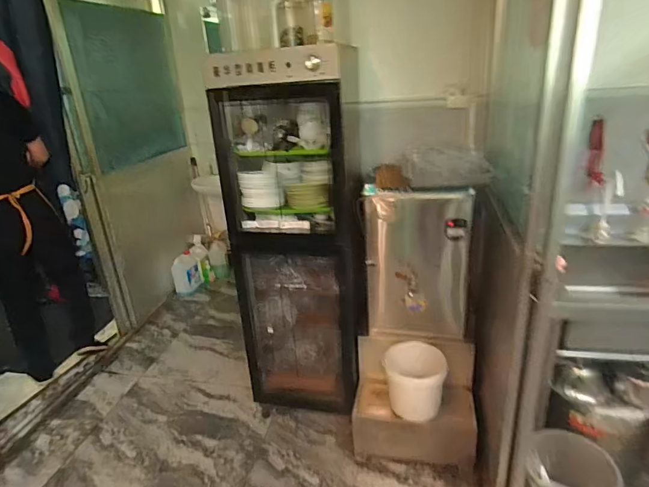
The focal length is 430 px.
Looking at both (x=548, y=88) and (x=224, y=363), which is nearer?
(x=548, y=88)

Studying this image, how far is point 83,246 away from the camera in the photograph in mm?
2491

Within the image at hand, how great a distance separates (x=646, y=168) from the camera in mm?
1687

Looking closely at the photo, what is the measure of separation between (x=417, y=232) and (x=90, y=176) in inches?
75.46

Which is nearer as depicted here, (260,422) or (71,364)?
(260,422)

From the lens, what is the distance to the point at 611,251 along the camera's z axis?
1.728m

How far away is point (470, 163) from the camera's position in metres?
1.418

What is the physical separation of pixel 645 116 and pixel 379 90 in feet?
3.366

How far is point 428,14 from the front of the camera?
1595 mm

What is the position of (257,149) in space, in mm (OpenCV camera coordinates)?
(-256, -356, 1619)

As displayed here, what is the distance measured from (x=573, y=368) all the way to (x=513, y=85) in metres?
1.030

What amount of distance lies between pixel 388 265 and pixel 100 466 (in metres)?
1.536

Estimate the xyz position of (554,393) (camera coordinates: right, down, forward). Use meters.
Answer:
(0.838, 0.547, 1.551)

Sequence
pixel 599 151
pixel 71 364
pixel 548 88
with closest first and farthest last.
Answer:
pixel 548 88 → pixel 599 151 → pixel 71 364

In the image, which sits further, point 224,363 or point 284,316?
point 224,363

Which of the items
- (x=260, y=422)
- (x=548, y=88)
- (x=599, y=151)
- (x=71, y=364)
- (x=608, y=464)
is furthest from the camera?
(x=71, y=364)

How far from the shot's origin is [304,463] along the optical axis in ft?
5.679

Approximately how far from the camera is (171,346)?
2.660 meters

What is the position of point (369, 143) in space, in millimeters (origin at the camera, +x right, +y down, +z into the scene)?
(195, -432, 1835)

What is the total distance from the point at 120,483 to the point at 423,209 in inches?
78.25

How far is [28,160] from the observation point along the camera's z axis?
2122mm

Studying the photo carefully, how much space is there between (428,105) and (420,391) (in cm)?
112.0

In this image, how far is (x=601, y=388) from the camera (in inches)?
59.88
